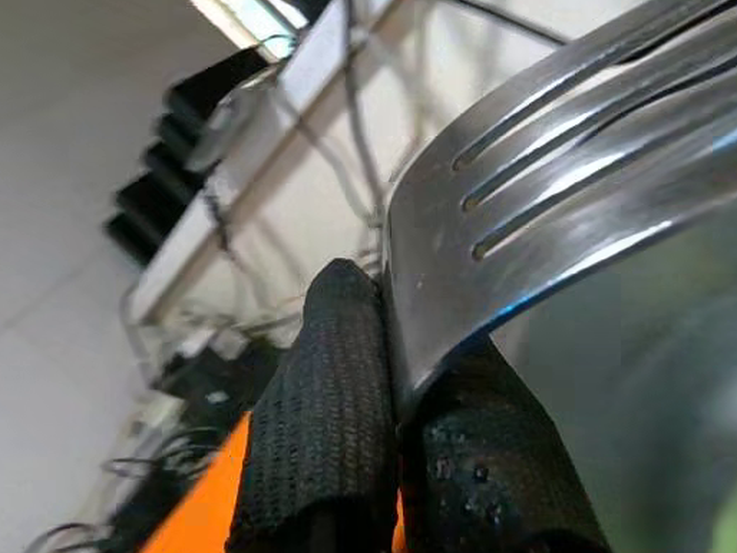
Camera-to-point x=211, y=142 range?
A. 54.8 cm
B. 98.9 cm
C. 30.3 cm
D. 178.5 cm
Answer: A
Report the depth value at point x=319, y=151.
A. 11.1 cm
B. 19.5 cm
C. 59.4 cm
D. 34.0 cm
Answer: C
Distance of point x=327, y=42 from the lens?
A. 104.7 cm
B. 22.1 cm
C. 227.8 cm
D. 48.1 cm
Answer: D
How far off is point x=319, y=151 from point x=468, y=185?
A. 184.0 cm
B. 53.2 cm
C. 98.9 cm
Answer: B
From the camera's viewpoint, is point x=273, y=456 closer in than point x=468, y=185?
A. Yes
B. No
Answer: A
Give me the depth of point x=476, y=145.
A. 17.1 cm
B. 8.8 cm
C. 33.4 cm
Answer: B
